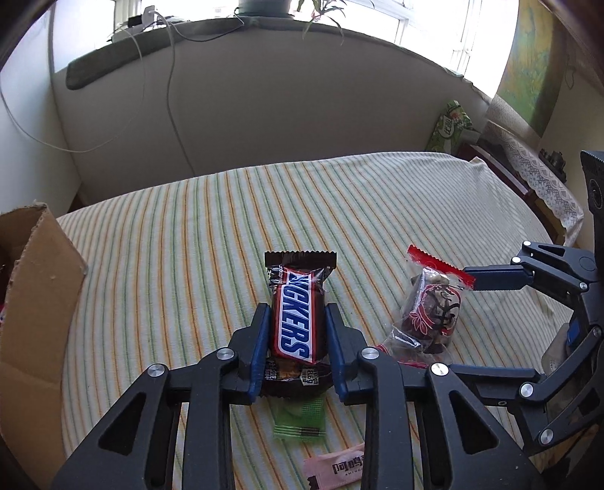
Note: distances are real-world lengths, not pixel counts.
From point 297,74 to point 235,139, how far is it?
0.705 ft

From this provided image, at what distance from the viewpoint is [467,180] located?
0.265 meters

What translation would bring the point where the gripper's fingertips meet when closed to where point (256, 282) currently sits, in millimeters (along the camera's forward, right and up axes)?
(7, -25, 15)

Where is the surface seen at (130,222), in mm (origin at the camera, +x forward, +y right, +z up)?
(153, -136, 23)

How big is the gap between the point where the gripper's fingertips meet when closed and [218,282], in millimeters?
50

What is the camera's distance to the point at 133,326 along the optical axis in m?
0.107

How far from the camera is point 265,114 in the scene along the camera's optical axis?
475 mm

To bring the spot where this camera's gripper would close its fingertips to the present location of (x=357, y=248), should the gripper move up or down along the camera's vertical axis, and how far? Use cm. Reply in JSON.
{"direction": "up", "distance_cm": 3.6}

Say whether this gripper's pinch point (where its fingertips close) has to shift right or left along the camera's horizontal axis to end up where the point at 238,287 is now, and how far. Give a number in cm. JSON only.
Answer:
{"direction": "left", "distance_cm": 3.5}

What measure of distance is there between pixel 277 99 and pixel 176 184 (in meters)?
0.398

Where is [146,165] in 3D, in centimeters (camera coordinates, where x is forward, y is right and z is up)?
(44.4, -36.3, 20.3)

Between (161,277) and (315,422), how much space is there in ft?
0.405

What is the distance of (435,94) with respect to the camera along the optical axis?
0.570m

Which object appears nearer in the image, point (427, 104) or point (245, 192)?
point (245, 192)

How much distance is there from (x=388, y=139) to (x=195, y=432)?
0.825 metres

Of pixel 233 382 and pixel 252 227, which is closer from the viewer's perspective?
pixel 233 382

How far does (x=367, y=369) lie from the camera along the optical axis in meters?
0.071

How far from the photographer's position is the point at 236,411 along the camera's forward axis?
0.091m

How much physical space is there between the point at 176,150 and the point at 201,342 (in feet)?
1.640

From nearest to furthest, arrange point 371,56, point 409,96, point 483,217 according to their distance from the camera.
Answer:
point 483,217 < point 371,56 < point 409,96

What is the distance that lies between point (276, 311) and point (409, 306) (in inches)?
2.85

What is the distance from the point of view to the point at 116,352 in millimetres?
95

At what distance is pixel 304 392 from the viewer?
0.305 ft

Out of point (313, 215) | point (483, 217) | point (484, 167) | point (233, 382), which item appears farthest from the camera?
point (484, 167)

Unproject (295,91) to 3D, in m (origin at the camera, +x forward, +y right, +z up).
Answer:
(0.452, -0.006, 0.373)

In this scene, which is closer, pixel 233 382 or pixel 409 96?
pixel 233 382

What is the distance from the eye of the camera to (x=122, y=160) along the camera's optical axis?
1.324 ft
